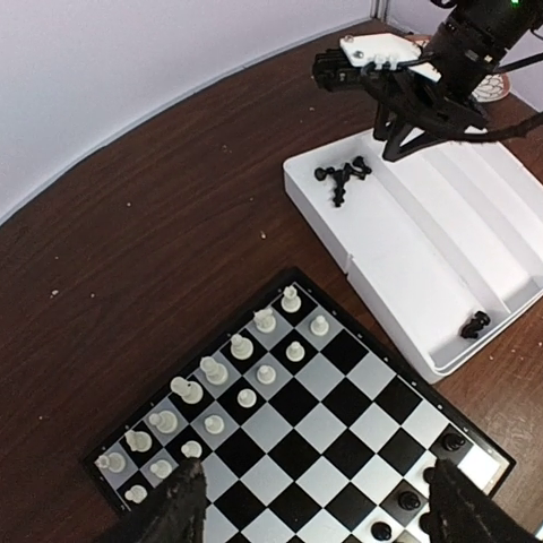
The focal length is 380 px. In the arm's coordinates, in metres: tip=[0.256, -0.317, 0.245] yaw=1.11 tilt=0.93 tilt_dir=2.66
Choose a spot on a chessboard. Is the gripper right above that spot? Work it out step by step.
Chessboard: at (318, 434)
Where the gripper would land: (310, 478)
Offset right in the image ~ 0.006 m
Offset up in the image ~ 0.037 m
Image right, in the arm's axes = (cos(yaw), sin(yaw)) = (cos(1.11), sin(1.11)) = (0.445, 0.896)
Image up, in the arm's axes = (-sin(yaw), cos(yaw)) = (-0.896, 0.445)
Move = offset right * image right + offset up * image up = 0.006 * (0.445, 0.896) + 0.037 * (-0.896, 0.445) = (-0.030, 0.022) m
Goal = tip + move = (0.256, -0.317) + (-0.030, 0.022) = (0.226, -0.295) m
Distance to move = sqrt((-0.030)**2 + 0.022**2) = 0.037 m
Lined up (within 0.02 m)? 0.037 >= 0.02, so no
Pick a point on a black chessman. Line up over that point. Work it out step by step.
Black chessman: at (471, 330)
Where the gripper would land: (310, 478)
Offset right in the image ~ 0.154 m
Offset up in the image ~ 0.130 m
Image right, in the arm's axes = (cos(yaw), sin(yaw)) = (cos(1.11), sin(1.11)) = (0.445, 0.896)
Image up, in the arm's axes = (-sin(yaw), cos(yaw)) = (-0.896, 0.445)
Move = offset right * image right + offset up * image up = 0.154 * (0.445, 0.896) + 0.130 * (-0.896, 0.445) = (-0.048, 0.196) m
Goal = tip + move = (0.256, -0.317) + (-0.048, 0.196) = (0.208, -0.121) m
Distance to move = sqrt((-0.048)**2 + 0.196**2) = 0.202 m
Lined up to begin with (within 0.02 m)? 0.202 >= 0.02, so no
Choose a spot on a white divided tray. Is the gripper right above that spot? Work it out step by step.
White divided tray: at (451, 232)
Where the gripper would land: (310, 478)
Offset right in the image ~ 0.155 m
Offset up in the image ~ 0.249 m
Image right, in the arm's axes = (cos(yaw), sin(yaw)) = (cos(1.11), sin(1.11)) = (0.445, 0.896)
Image up, in the arm's axes = (-sin(yaw), cos(yaw)) = (-0.896, 0.445)
Move = offset right * image right + offset up * image up = 0.155 * (0.445, 0.896) + 0.249 * (-0.896, 0.445) = (-0.154, 0.250) m
Goal = tip + move = (0.256, -0.317) + (-0.154, 0.250) = (0.102, -0.067) m
Distance to move = sqrt((-0.154)**2 + 0.250**2) = 0.294 m
Lined up (within 0.02 m)? 0.294 >= 0.02, so no
